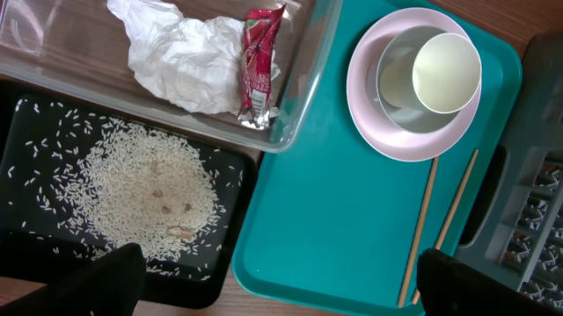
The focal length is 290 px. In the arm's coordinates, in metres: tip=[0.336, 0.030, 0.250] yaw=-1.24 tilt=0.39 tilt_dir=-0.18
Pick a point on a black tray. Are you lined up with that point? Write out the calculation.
Black tray: pixel (30, 262)
Going straight down, the gripper lands at: (239, 161)
Offset right in the picture ≈ -0.232 m
Offset up in the picture ≈ -0.112 m
Picture right, in the arm's axes = (cos(yaw), sin(yaw)) = (cos(-1.24), sin(-1.24)) = (0.325, -0.946)
Picture up, in the arm's axes = (-sin(yaw), cos(yaw)) = (0.946, 0.325)
Move = offset right × picture right + offset up × picture up = -0.232 × (0.325, -0.946) + (-0.112) × (0.946, 0.325) = (-0.181, 0.183) m
Target = tip + move = (0.336, 0.030) + (-0.181, 0.183) = (0.155, 0.213) m
Distance to move = √((-0.181)² + 0.183²) = 0.257 m
Lined up (within 0.02 m)? 0.257 ≥ 0.02, so no
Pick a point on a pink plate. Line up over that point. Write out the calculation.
Pink plate: pixel (405, 146)
Going straight down, the gripper lands at: (239, 161)
Offset right in the picture ≈ 0.217 m
Offset up in the picture ≈ 0.019 m
Picture right, in the arm's axes = (cos(yaw), sin(yaw)) = (cos(-1.24), sin(-1.24)) = (0.325, -0.946)
Picture up, in the arm's axes = (-sin(yaw), cos(yaw)) = (0.946, 0.325)
Move = offset right × picture right + offset up × picture up = 0.217 × (0.325, -0.946) + 0.019 × (0.946, 0.325) = (0.088, -0.199) m
Target = tip + move = (0.336, 0.030) + (0.088, -0.199) = (0.424, -0.169) m
Distance to move = √(0.088² + (-0.199)²) = 0.218 m
Lined up before the move (within 0.02 m)? 0.218 ≥ 0.02, so no
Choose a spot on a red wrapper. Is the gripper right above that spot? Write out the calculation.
Red wrapper: pixel (262, 20)
Going straight down, the gripper lands at: (239, 161)
Offset right in the picture ≈ 0.025 m
Offset up in the picture ≈ 0.158 m
Picture right, in the arm's axes = (cos(yaw), sin(yaw)) = (cos(-1.24), sin(-1.24)) = (0.325, -0.946)
Picture up, in the arm's axes = (-sin(yaw), cos(yaw)) = (0.946, 0.325)
Move = offset right × picture right + offset up × picture up = 0.025 × (0.325, -0.946) + 0.158 × (0.946, 0.325) = (0.158, 0.028) m
Target = tip + move = (0.336, 0.030) + (0.158, 0.028) = (0.494, 0.058) m
Distance to move = √(0.158² + 0.028²) = 0.160 m
Lined up (within 0.02 m)? 0.160 ≥ 0.02, so no
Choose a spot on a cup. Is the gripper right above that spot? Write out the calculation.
Cup: pixel (431, 79)
Going straight down, the gripper lands at: (239, 161)
Offset right in the picture ≈ 0.180 m
Offset up in the picture ≈ 0.091 m
Picture right, in the arm's axes = (cos(yaw), sin(yaw)) = (cos(-1.24), sin(-1.24)) = (0.325, -0.946)
Picture up, in the arm's axes = (-sin(yaw), cos(yaw)) = (0.946, 0.325)
Move = offset right × picture right + offset up × picture up = 0.180 × (0.325, -0.946) + 0.091 × (0.946, 0.325) = (0.145, -0.141) m
Target = tip + move = (0.336, 0.030) + (0.145, -0.141) = (0.481, -0.111) m
Distance to move = √(0.145² + (-0.141)²) = 0.202 m
Lined up (within 0.02 m)? 0.202 ≥ 0.02, so no
